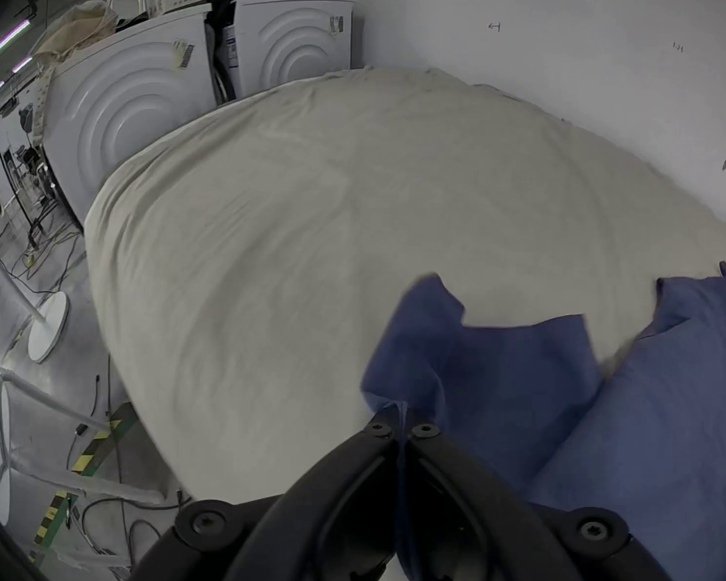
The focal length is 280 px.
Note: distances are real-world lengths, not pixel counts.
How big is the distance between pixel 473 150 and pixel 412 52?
0.977 meters

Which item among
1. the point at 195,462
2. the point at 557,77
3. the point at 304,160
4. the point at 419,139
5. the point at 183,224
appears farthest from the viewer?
the point at 557,77

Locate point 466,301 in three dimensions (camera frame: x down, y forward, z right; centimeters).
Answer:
(0.8, 19.5, 7.5)

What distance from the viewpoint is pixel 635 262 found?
0.207m

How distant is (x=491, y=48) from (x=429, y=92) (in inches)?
18.62

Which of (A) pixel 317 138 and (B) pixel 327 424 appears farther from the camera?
(A) pixel 317 138

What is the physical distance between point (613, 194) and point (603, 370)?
1.108ft

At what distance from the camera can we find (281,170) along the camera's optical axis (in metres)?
0.322

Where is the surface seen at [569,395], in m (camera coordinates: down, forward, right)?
(0.072, 0.143, 0.135)

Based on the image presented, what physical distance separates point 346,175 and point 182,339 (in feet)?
0.776

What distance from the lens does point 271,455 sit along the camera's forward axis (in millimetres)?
141

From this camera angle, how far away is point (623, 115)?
0.515 m

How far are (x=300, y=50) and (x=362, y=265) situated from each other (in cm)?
106.4

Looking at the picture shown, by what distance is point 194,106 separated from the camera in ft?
2.138

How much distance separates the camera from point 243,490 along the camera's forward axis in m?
0.132

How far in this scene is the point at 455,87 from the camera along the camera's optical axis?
668 millimetres

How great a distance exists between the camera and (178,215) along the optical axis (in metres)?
0.286

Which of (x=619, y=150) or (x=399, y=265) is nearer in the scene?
(x=399, y=265)

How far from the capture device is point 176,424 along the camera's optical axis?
159 millimetres

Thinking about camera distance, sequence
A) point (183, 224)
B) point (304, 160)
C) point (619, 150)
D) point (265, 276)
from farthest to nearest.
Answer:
point (619, 150), point (304, 160), point (183, 224), point (265, 276)

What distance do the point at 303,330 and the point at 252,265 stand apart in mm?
81

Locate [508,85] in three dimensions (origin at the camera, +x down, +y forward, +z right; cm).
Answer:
(-76.3, 74.6, 50.3)

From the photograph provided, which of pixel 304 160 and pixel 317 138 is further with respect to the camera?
pixel 317 138
